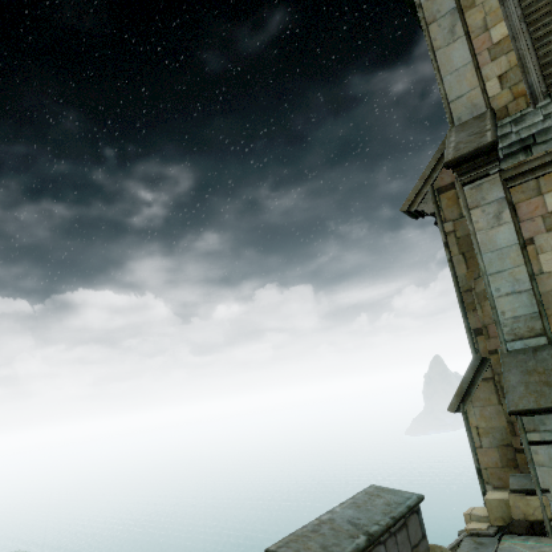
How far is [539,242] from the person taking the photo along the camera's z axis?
8.64 meters

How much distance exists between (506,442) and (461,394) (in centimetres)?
124

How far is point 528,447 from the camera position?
768 centimetres

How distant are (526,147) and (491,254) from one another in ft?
6.59

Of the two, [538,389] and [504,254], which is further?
[504,254]

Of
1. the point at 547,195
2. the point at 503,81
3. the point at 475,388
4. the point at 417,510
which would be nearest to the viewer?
the point at 417,510

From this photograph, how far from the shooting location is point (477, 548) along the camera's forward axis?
282 inches

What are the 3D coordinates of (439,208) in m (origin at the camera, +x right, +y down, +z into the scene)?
(3.66, -1.40, 10.59)

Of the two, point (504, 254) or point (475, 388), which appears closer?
point (504, 254)

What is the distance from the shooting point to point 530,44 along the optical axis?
10.1 m

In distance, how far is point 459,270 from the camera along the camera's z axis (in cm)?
1013

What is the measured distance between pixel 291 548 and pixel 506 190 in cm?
791

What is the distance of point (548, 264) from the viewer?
8.49 metres

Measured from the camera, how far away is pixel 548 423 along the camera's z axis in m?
7.61

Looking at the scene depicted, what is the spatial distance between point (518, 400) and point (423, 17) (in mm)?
8997

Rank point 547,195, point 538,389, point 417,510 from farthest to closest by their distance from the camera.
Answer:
point 547,195
point 538,389
point 417,510

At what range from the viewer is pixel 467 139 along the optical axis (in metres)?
9.33

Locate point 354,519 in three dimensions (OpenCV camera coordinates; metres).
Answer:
(0.82, 2.63, 4.35)

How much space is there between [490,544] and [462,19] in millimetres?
10873

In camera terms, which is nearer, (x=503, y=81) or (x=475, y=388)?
(x=475, y=388)

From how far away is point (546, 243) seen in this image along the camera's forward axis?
338 inches

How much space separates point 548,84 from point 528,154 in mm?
2025

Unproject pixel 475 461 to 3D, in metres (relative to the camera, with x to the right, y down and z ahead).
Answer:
(4.24, 4.08, 9.26)
